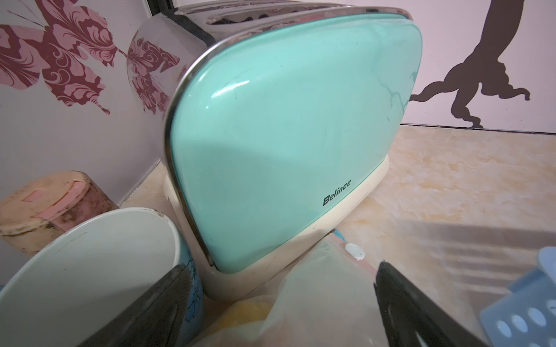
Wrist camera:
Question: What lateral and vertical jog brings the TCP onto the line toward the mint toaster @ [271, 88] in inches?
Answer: 0.2 inches to the left; 3.1 inches up

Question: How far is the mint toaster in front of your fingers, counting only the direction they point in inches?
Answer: 1.3 inches

